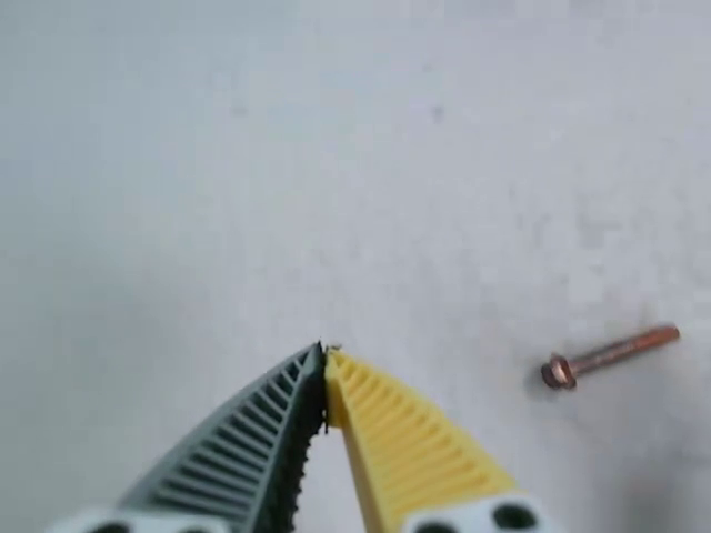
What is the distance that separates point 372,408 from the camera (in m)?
0.103

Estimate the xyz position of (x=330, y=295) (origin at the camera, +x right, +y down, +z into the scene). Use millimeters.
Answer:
(-16, 16, 286)

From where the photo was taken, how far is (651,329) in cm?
26.8

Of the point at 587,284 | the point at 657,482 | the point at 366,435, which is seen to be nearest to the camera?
the point at 366,435

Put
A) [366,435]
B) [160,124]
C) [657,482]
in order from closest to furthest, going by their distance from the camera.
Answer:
1. [366,435]
2. [657,482]
3. [160,124]

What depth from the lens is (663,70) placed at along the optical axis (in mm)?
331

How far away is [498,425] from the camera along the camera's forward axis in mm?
256

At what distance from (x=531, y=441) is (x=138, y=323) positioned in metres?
0.222

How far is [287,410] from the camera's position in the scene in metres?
0.101

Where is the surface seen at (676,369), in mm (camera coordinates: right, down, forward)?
(165, 52, 260)

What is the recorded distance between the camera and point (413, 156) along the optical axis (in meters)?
0.317

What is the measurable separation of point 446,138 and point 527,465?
7.74 inches

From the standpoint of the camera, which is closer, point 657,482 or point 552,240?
point 657,482

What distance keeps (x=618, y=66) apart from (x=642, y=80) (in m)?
0.019

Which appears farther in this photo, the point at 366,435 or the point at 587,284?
the point at 587,284

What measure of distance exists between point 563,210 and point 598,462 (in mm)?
139

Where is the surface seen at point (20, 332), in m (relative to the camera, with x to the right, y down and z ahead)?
(-0.194, 0.037, 0.289)

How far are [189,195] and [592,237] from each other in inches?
9.61

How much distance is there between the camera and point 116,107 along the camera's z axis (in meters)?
0.348

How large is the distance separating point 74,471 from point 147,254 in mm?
123

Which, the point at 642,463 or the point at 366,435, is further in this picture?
the point at 642,463

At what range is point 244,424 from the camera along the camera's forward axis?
0.314 ft

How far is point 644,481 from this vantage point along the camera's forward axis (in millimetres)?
243
